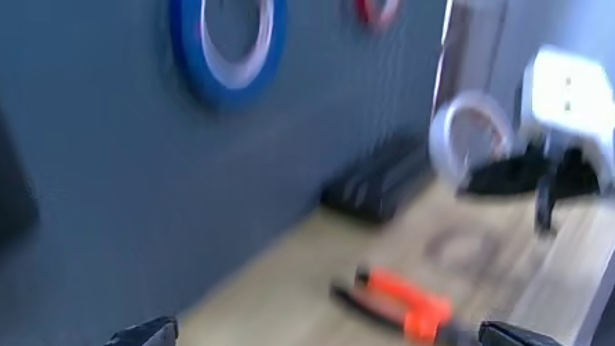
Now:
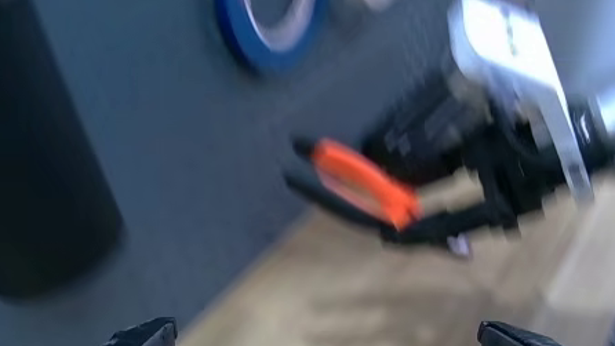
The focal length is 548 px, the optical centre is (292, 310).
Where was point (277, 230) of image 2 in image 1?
[227, 267]
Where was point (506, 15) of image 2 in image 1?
moved
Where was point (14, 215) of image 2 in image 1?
out of view
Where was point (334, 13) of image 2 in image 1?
[293, 60]
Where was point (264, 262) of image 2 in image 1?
[211, 297]
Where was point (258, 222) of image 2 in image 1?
[207, 255]
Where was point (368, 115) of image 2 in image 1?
[327, 164]
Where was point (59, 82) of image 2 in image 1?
out of view
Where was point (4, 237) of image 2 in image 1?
out of view
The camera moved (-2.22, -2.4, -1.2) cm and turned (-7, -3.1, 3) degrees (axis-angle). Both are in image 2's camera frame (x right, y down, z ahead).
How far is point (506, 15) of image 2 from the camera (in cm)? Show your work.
Same point in image 1: it moved, so can't triangulate
Depth ~ 28.4 cm
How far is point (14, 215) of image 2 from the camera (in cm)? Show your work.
Same point in image 1: out of view, so can't triangulate
Depth ~ 18.5 cm
